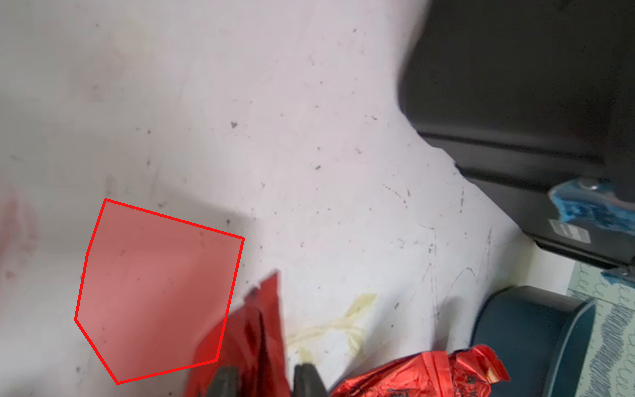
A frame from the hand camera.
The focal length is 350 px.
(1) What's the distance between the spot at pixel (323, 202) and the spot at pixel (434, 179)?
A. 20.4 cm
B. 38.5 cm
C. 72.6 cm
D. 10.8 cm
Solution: D
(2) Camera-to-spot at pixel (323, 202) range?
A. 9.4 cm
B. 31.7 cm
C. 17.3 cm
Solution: C
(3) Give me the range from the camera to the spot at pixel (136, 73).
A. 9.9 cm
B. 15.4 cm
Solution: A
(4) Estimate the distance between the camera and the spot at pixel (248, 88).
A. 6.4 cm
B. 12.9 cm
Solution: B
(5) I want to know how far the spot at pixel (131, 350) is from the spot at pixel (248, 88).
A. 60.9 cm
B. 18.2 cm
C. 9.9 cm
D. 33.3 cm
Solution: C
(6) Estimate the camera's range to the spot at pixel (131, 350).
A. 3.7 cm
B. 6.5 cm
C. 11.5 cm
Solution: C
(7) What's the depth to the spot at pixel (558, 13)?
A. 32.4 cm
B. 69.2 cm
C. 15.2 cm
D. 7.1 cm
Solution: C
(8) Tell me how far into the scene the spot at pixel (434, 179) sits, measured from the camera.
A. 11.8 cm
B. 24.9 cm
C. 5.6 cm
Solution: B
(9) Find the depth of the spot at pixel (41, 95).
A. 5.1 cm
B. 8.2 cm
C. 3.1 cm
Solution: B
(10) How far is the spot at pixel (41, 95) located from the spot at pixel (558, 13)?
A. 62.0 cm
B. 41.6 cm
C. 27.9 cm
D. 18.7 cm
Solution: D
